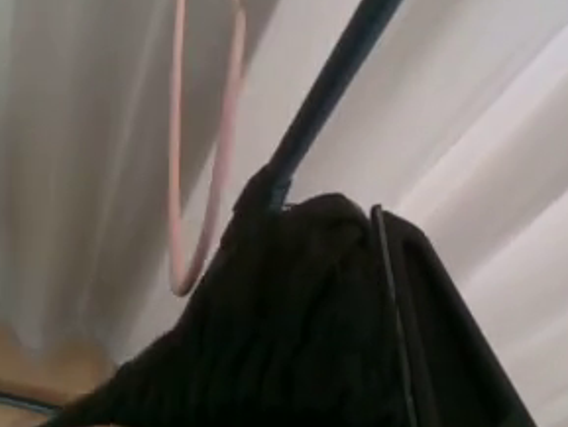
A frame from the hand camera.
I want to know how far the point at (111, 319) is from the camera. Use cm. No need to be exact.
That's 113 cm.
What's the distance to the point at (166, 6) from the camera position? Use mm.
The depth is 612 mm.
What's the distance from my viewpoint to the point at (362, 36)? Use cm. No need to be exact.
I'd estimate 37 cm.
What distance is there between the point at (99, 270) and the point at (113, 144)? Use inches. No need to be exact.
I get 13 in.
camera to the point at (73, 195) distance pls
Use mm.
Close to 893 mm.
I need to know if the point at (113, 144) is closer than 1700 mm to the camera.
Yep.
